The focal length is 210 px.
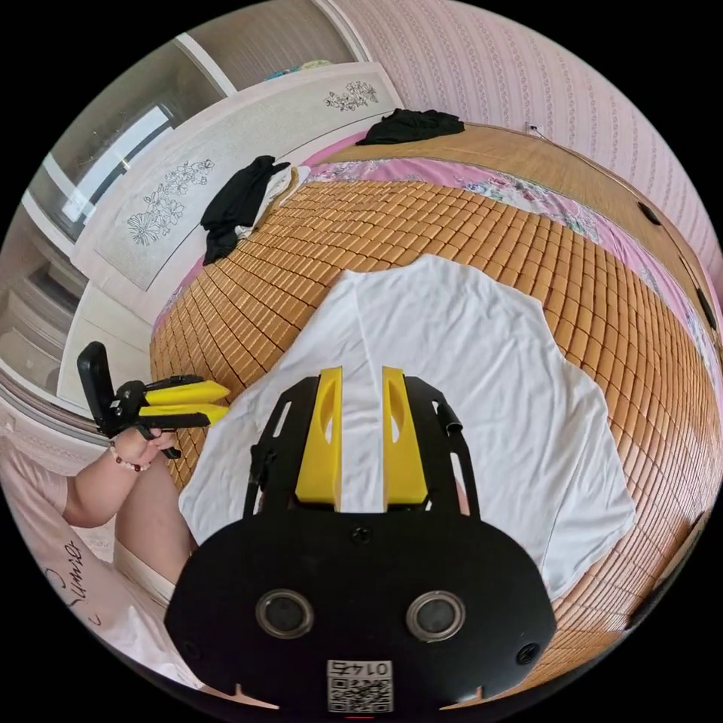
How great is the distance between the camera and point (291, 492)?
5.8 centimetres

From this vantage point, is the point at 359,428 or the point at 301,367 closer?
the point at 359,428

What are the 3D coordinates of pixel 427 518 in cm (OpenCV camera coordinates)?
(1.8, 4.0, 4.6)

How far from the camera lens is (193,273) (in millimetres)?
661

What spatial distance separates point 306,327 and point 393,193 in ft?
1.30

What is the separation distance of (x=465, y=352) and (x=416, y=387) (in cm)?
16.8

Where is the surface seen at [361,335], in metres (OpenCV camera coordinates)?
(0.003, -0.041, 0.282)

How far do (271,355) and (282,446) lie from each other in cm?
28.1

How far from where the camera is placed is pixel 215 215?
481 millimetres

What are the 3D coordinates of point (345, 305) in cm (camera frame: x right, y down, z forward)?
(-1.9, -8.9, 30.2)

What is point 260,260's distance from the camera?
1.512ft

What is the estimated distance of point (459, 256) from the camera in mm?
284

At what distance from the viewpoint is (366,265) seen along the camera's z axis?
1.081 ft

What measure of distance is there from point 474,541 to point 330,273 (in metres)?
0.38

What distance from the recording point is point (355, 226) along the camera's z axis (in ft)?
1.26

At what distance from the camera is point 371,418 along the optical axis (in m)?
0.23

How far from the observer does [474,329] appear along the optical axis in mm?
237

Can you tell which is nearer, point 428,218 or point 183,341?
point 428,218

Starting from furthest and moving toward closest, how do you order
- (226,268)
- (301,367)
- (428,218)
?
1. (226,268)
2. (428,218)
3. (301,367)

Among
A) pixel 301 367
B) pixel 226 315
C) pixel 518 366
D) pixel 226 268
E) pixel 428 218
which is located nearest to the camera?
pixel 518 366

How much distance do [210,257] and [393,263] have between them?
69.2 centimetres

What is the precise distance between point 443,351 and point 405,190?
42.4 centimetres

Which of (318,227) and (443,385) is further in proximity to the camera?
(318,227)
